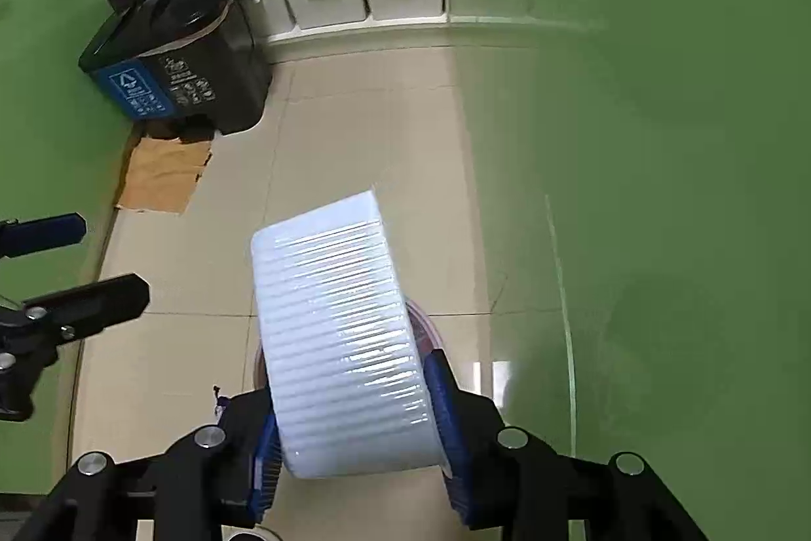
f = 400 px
the white box at column 330, row 2 is the destination; in depth from the camera, the white ribbed tray at column 348, row 389 goes farther
The vertical direction in the picture that takes the white ribbed tray at column 348, row 389 to the white box at column 330, row 2 is up.
